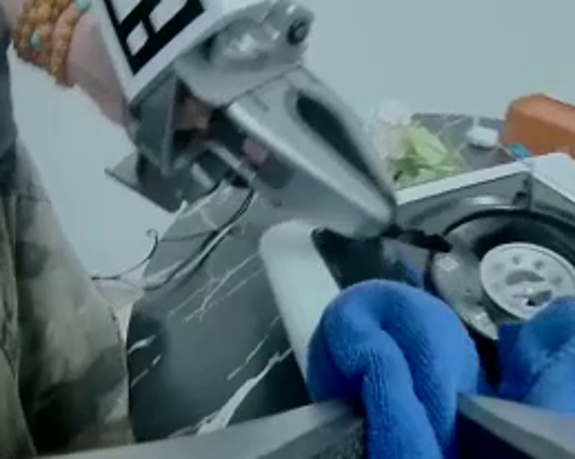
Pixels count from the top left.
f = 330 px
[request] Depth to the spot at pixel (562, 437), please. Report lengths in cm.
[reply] Roughly 5.2 centimeters.
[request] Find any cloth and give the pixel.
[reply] (394, 366)
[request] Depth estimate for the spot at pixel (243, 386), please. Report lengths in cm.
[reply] 24.6 centimeters.
